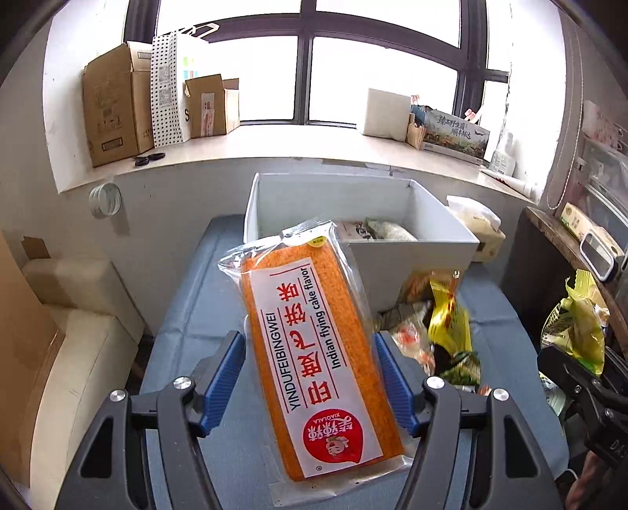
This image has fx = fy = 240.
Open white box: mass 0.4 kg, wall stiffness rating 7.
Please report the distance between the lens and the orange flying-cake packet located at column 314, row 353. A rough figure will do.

11 cm.

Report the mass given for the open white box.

0.4 kg

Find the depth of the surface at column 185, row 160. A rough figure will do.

43 cm.

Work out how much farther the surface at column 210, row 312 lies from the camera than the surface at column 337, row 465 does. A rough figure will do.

22 cm.

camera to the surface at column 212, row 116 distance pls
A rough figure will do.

60 cm.

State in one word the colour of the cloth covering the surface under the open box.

Blue

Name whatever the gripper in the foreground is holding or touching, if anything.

An orange snack packet

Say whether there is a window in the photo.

Yes, there is a window at the back.

